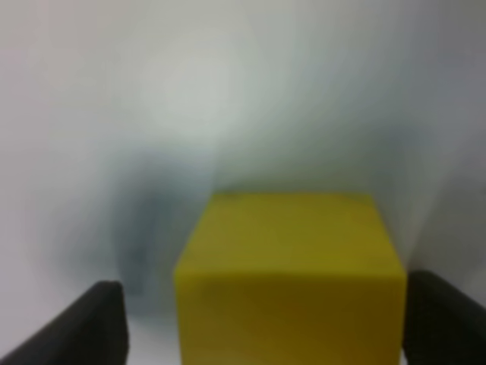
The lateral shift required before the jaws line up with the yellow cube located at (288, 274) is 4 millimeters right.
